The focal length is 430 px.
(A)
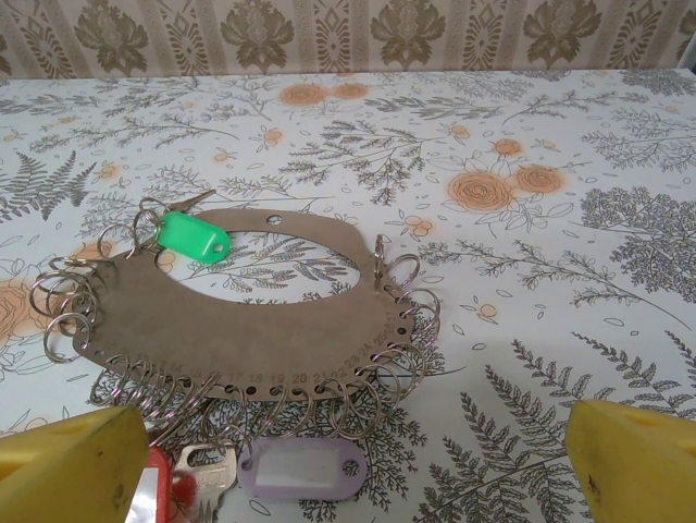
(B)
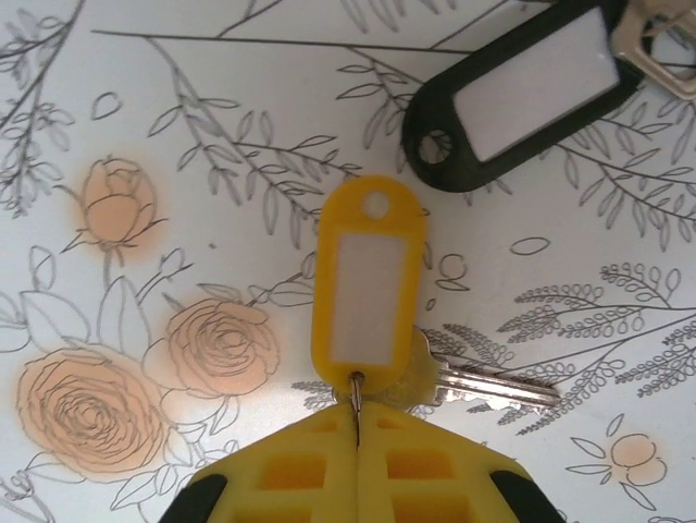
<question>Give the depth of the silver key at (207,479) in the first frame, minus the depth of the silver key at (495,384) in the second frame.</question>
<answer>2.4 inches</answer>
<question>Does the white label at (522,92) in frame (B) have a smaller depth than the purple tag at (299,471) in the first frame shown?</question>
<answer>yes</answer>
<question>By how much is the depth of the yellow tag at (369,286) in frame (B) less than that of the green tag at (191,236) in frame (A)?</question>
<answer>5.7 inches</answer>
